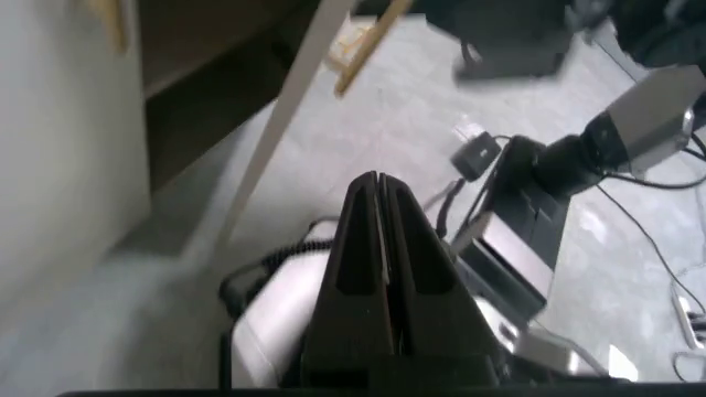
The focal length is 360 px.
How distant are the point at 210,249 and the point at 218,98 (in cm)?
30.7

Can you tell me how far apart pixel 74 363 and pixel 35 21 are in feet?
1.913

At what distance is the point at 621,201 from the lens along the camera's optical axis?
1.468 metres

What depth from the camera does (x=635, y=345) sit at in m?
1.235

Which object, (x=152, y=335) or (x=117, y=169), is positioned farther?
(x=152, y=335)

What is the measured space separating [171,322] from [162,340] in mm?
32

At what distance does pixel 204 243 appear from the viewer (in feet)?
2.381

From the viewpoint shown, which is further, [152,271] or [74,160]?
[152,271]

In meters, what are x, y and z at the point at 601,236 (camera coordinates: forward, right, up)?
(1.340, 0.936, -0.127)

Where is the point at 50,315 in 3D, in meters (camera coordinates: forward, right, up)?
(0.574, -0.490, -0.184)

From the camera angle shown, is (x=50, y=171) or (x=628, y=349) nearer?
(x=50, y=171)

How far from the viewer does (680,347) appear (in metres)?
1.366

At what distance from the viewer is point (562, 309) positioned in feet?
3.556

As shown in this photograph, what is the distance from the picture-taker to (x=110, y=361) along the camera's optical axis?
23.26 inches

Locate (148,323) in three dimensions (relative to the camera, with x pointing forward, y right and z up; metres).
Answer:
(0.635, -0.364, -0.216)

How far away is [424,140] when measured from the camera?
1164 mm

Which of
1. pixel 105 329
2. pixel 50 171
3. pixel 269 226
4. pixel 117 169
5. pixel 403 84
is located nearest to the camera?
pixel 50 171

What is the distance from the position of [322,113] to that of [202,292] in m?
0.547

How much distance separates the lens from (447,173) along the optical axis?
1185 millimetres

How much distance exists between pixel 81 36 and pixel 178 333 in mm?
565

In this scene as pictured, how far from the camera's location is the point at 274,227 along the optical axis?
81.6 centimetres

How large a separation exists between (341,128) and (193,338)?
0.626 m

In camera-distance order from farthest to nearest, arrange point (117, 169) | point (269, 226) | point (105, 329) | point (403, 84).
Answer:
1. point (403, 84)
2. point (269, 226)
3. point (105, 329)
4. point (117, 169)
